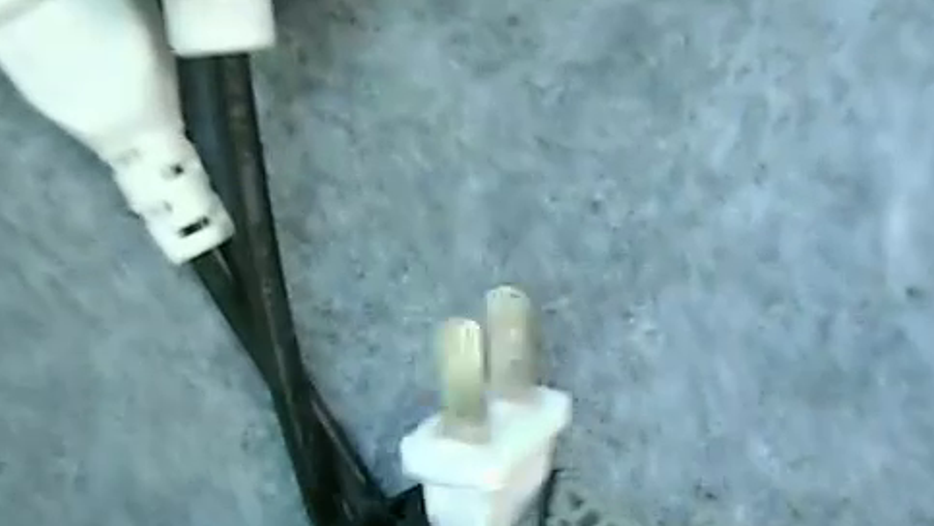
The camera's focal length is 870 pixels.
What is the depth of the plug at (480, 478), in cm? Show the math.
Real size ≈ 1.8 cm
Edge pixels: (403, 460), (540, 493)
Size in the image = √((540 - 403)² + (493 - 460)²) = 141 px
Depth = focal length · real size / size in the image = 870 · 1.8 / 141 = 11.1 cm
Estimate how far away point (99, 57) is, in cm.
9.9
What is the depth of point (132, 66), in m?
0.100
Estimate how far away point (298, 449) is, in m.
0.118
